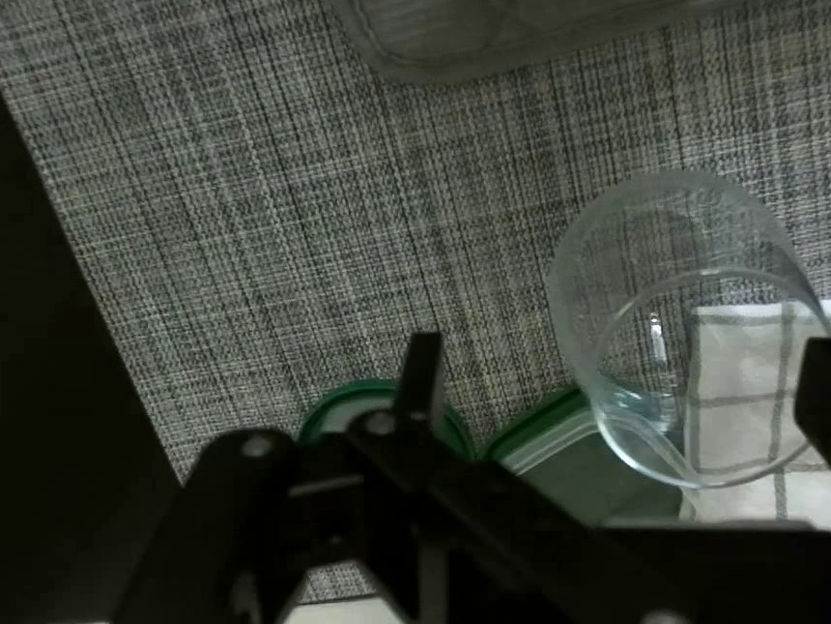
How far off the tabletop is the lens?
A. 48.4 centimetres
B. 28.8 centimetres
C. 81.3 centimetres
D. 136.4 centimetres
B
